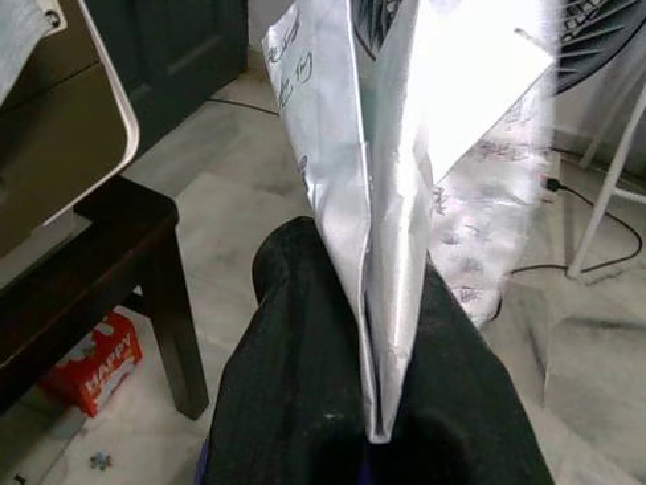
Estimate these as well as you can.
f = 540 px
- From this vantage point, how far off is the point at [596, 411]?
(a) 91.4 cm (b) 160.3 cm
- a
- distance from the point at [596, 411] to the point at [39, 78]?
(a) 94.9 cm (b) 48.0 cm
- a
- I need to know: is the point at [39, 78] nearer the camera than the point at [589, 406] is?
(a) No (b) Yes
- b
- Now find how far the point at [596, 467] is from the point at [589, 406].
(a) 10.2 cm (b) 5.5 cm (c) 3.0 cm (d) 18.7 cm
- a
- How far is the point at [503, 105] from where the picture was taken?
(a) 4.7 cm (b) 8.1 cm (c) 13.9 cm
- b
- Find the real distance, not the image one, between the point at [54, 447] and the point at [539, 384].
(a) 79.5 cm (b) 130.4 cm
- a
- what depth is the point at [539, 384] at
(a) 93.8 cm (b) 44.4 cm (c) 9.9 cm (d) 21.0 cm
- a
